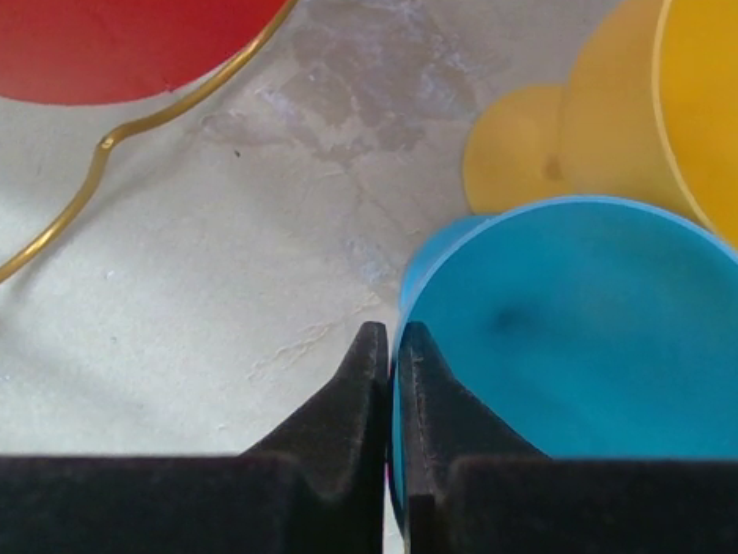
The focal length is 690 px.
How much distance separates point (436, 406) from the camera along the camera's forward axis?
0.315ft

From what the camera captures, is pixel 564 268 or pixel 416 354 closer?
pixel 416 354

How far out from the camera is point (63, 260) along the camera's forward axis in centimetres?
27.8

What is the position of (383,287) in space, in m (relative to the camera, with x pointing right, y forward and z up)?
(0.006, 0.289, -0.004)

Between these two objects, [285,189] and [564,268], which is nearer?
[564,268]

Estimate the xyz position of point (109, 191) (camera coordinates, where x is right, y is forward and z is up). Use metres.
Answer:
(-0.104, 0.278, 0.035)

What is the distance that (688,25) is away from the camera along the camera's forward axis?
0.676 ft

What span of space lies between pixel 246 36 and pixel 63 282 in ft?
0.674

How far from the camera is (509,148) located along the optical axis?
10.88 inches

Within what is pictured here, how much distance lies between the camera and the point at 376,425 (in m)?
0.090

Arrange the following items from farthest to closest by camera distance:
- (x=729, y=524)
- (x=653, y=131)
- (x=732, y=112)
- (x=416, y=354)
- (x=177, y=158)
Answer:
(x=177, y=158) → (x=732, y=112) → (x=653, y=131) → (x=416, y=354) → (x=729, y=524)

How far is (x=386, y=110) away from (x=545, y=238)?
0.526ft

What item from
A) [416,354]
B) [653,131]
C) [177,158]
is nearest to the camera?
[416,354]

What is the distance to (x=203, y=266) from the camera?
0.928 feet

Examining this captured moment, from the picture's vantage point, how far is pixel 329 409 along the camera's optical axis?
0.313 ft

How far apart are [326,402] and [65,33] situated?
60mm

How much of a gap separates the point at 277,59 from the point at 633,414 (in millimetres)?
202

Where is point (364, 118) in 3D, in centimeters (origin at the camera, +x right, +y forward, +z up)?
(-0.2, 28.6, 6.6)

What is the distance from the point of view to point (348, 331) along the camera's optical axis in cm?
28.9

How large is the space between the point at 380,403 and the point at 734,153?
0.577 ft

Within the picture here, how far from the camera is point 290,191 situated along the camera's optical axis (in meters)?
0.284

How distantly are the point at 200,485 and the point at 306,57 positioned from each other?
269 mm

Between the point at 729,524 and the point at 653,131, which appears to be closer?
the point at 729,524
